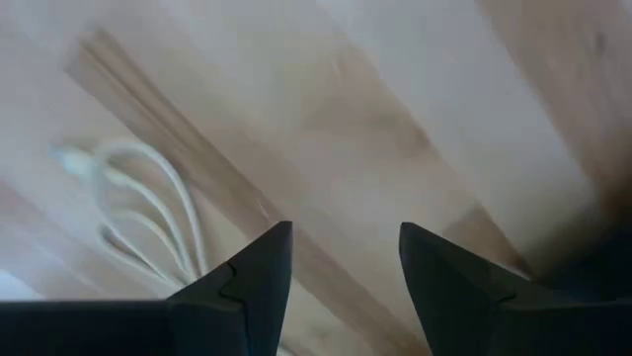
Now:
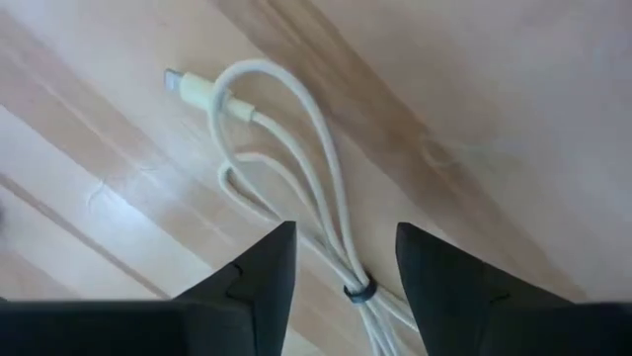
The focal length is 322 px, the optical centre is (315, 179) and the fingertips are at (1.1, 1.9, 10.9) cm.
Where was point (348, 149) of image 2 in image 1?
[206, 208]
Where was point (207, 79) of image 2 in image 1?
[86, 151]
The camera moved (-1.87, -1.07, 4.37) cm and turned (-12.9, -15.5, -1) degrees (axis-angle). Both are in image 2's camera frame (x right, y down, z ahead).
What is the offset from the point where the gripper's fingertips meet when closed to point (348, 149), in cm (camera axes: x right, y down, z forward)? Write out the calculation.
Same point in image 1: (206, 208)
Lens distortion: small
With the camera's turn undone = (206, 208) rotated by (12.9, 15.5, 1) degrees = (297, 134)
Disparity in x = 297 − 348 = -51 px
Pixels from centre = 297 − 315 = -18 px
Depth = (focal length × move right − pixels from centre × move ahead) / disparity = (322 × (-1.87) − (-18) × 4.37) / (-51) = (-602.14 − (-78.66)) / (-51) = -523.48 / (-51) = 10.3 cm
Right of the camera = (x − centre x) × depth / focal length = (348 − 315) × 10.3 / 322 = 1.1 cm
Down from the camera = (y − centre y) × depth / focal length = (149 − 179) × 10.3 / 322 = -1.0 cm
From the fingertips = (right, down, depth) − fingertips = (1.1, -1.0, 10.3) − (1.1, 1.9, 10.9) = (0.0, -2.9, -0.6) cm
If I closed now, would that point be between the fingertips? no
